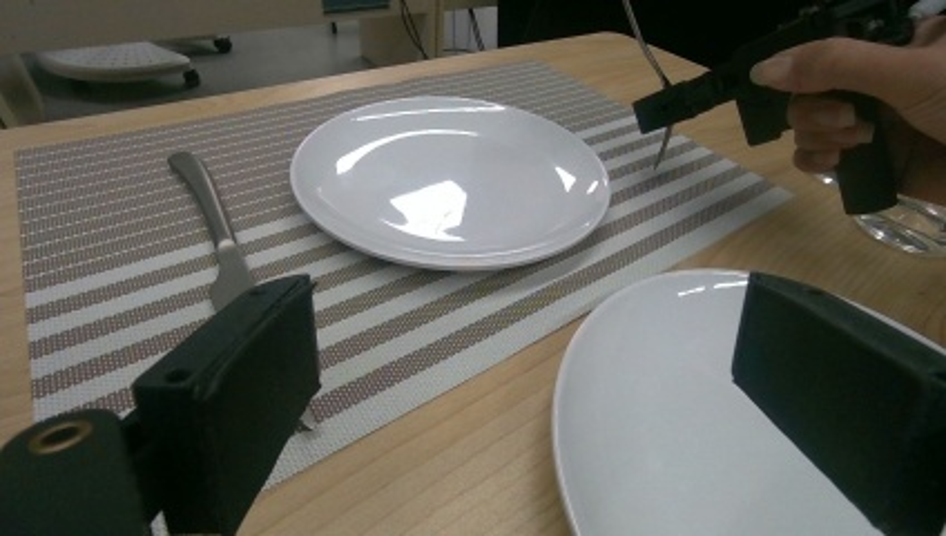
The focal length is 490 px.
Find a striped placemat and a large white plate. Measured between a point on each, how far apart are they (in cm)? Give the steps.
Striped placemat: pixel (418, 327), depth ≈ 23.3 cm
Large white plate: pixel (445, 182), depth ≈ 32.1 cm
Offset across the image ≈ 8.5 cm
Depth offset = 32.1 − 23.3 = 8.8 cm
Total distance = √(offset across the image² + depth offset²) = √(8.5² + 8.8²) = 12.2 cm
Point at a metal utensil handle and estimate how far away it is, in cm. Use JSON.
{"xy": [186, 161], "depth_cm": 30.6}
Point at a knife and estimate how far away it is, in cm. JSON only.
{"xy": [242, 278], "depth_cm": 24.0}
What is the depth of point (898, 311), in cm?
27.2
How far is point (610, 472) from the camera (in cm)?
17.8
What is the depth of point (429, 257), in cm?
24.3
